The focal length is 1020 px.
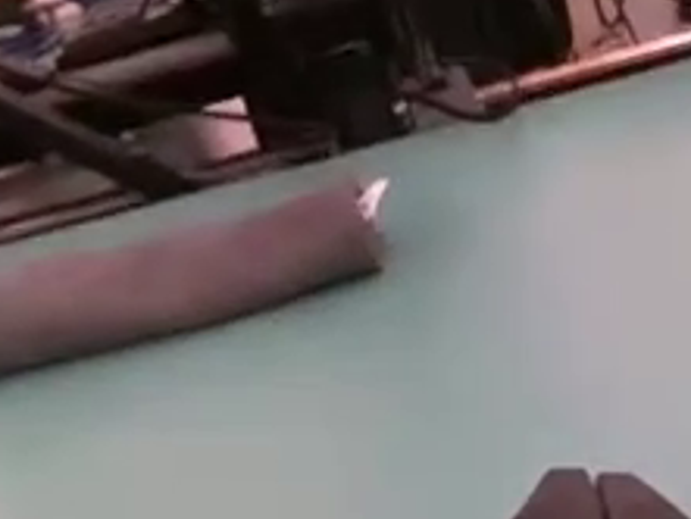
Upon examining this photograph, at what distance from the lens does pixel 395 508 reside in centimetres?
40.5

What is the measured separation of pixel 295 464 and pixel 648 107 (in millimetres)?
448

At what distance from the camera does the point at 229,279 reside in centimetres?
62.8

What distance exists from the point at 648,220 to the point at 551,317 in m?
0.116

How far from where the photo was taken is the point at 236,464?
473 millimetres

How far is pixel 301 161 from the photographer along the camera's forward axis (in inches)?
34.46

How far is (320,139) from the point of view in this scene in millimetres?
854

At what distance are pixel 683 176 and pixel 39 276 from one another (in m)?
0.406

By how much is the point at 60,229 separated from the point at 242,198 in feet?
0.536

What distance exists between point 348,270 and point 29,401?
198 mm

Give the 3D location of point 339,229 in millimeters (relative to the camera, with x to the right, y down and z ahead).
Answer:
(-2, -17, 618)

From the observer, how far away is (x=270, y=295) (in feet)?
2.052

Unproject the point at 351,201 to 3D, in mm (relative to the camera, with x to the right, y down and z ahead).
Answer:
(6, -34, 625)

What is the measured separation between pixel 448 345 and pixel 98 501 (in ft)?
0.602

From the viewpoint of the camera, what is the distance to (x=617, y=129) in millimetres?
739

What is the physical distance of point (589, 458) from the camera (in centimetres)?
39.4

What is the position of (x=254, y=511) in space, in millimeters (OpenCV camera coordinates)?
(-38, 107, 433)

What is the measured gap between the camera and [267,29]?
2.558 feet
